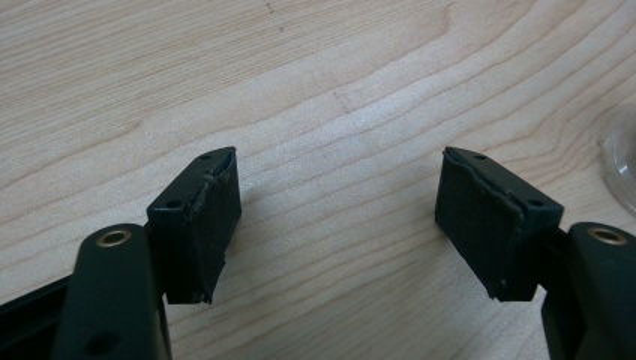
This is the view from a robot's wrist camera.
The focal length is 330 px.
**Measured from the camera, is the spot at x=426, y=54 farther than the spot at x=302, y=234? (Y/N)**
Y.

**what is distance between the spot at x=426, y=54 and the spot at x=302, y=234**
About 8.9 centimetres.

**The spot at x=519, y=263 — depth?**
About 6.8 centimetres.

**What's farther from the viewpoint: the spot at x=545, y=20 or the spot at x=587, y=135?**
The spot at x=545, y=20.

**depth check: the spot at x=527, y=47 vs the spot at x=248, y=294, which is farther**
The spot at x=527, y=47.

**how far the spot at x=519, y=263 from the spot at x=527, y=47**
About 10.7 centimetres.

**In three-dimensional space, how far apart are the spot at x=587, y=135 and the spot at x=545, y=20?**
About 5.7 centimetres.

